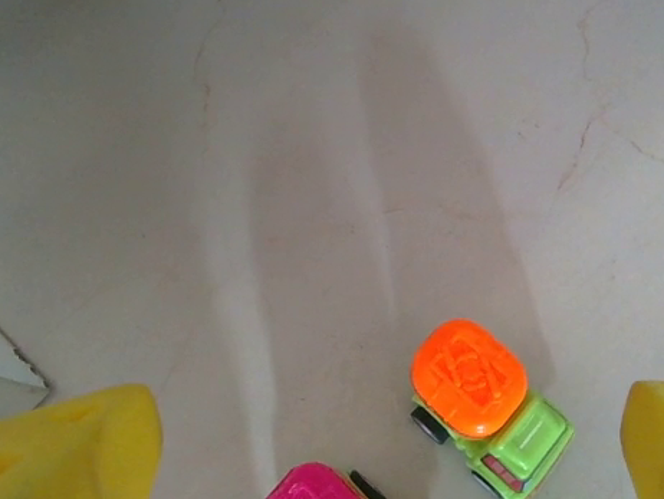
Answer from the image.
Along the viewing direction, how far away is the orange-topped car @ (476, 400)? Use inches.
5.7
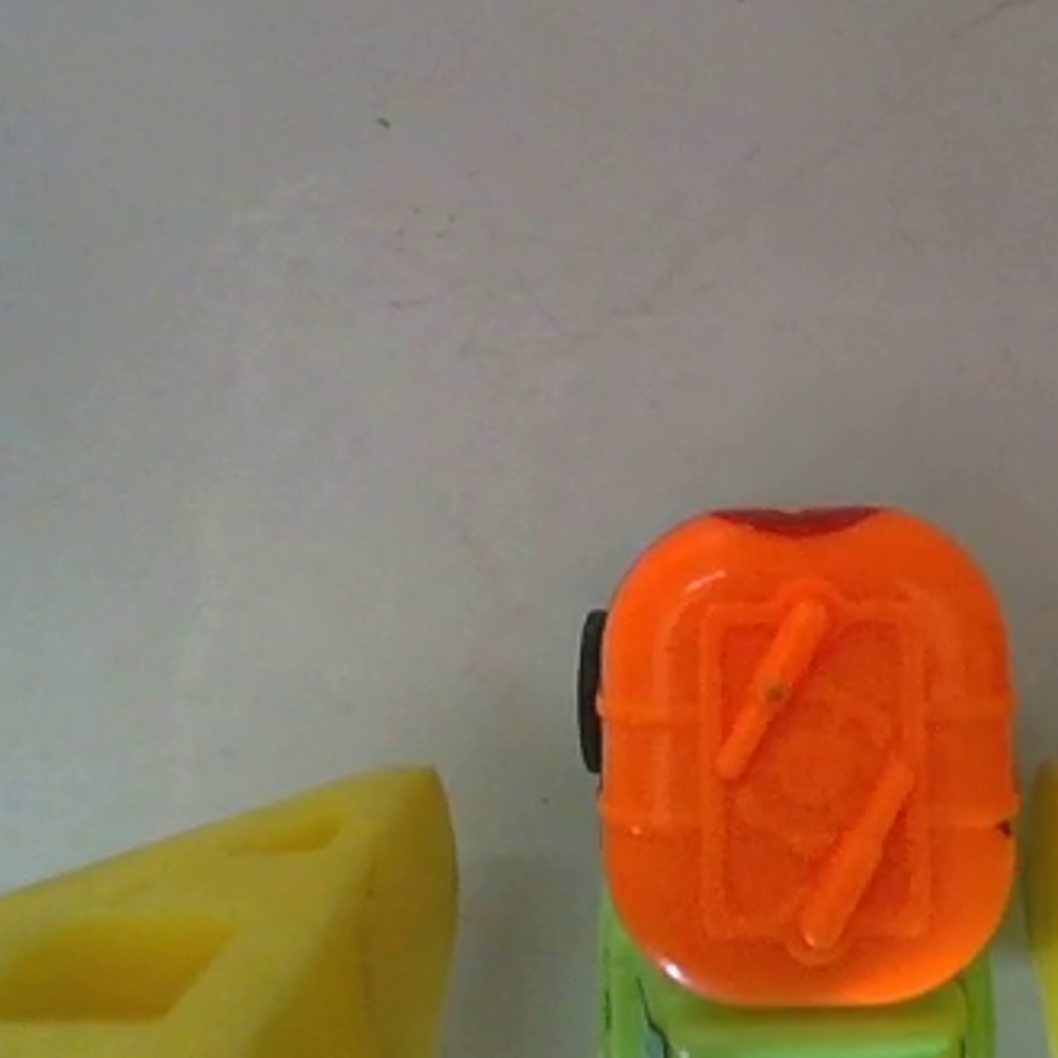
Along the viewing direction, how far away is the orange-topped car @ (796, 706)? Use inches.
2.9
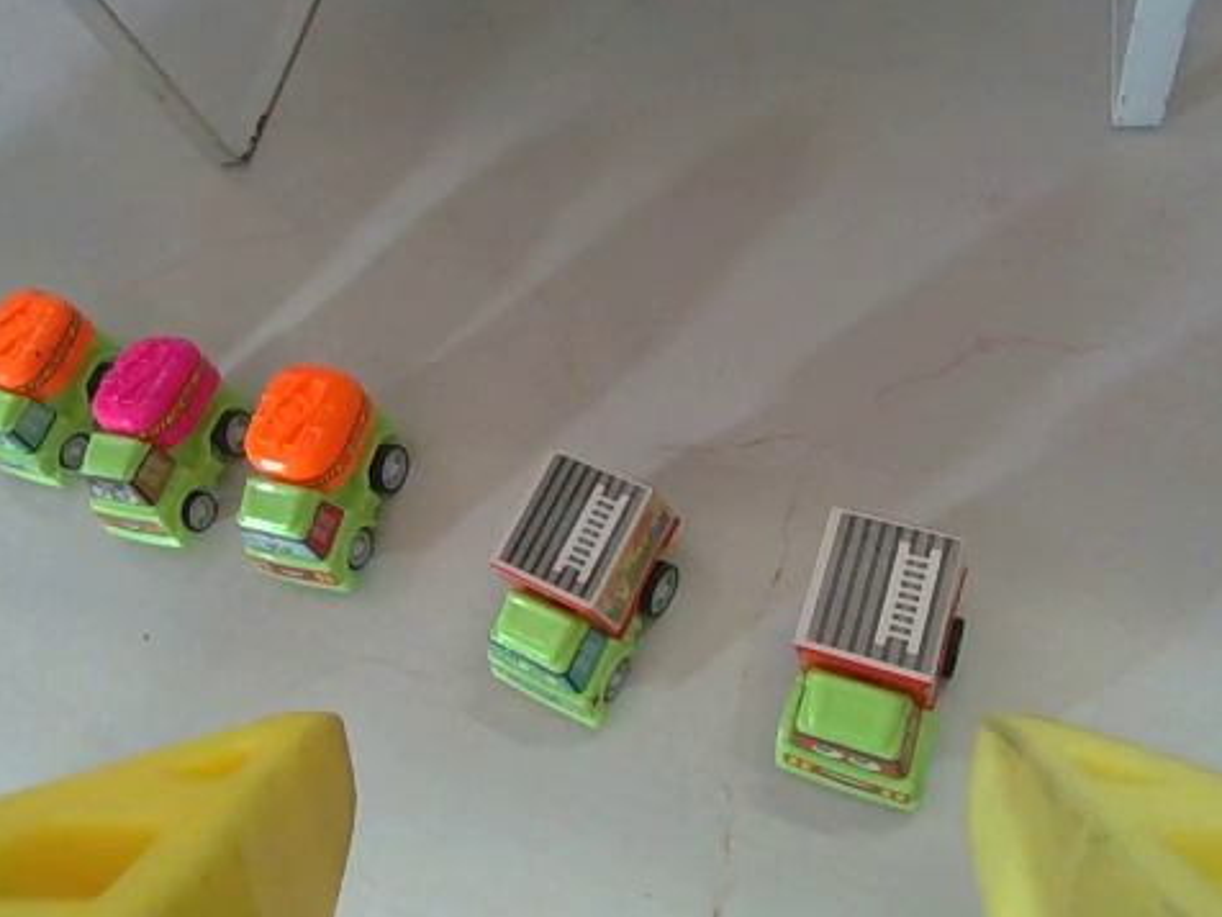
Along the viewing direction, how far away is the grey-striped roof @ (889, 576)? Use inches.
7.4
